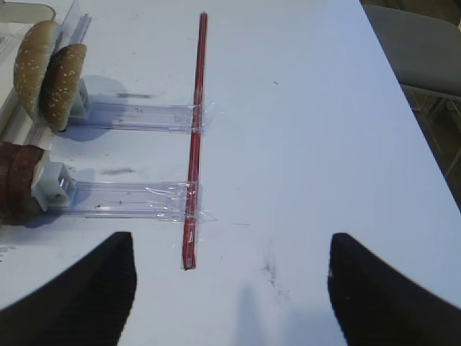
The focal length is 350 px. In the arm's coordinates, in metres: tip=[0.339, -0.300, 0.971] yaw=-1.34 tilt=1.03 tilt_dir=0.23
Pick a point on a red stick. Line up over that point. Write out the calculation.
Red stick: pixel (195, 138)
Spot straight below the gripper: below the image
Gap right in the image ~ -0.036 m
Gap up in the image ~ 0.193 m
Image right, in the arm's axes = (cos(yaw), sin(yaw)) = (cos(-1.34), sin(-1.34)) = (0.229, -0.973)
Image up, in the arm's axes = (-sin(yaw), cos(yaw)) = (0.973, 0.229)
Move = gap right * image right + gap up * image up = -0.036 * (0.229, -0.973) + 0.193 * (0.973, 0.229) = (0.180, 0.079) m
Goal = tip + move = (0.339, -0.300) + (0.180, 0.079) = (0.519, -0.221) m
Length of the move = sqrt(0.180**2 + 0.079**2) = 0.197 m
Already lined up (within 0.02 m)? 0.197 >= 0.02, so no
